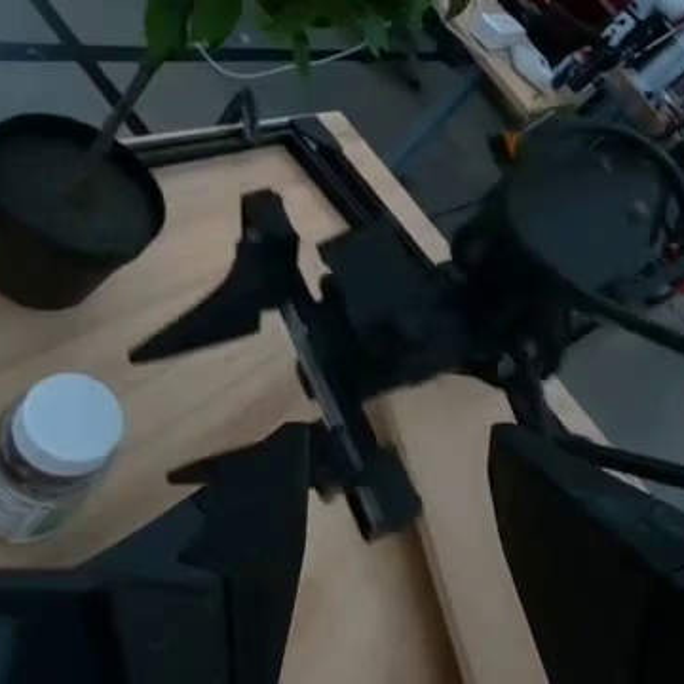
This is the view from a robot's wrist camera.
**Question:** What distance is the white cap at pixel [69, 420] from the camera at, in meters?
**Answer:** 0.304 m.

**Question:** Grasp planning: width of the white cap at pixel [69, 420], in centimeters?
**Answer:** 4.8 cm.

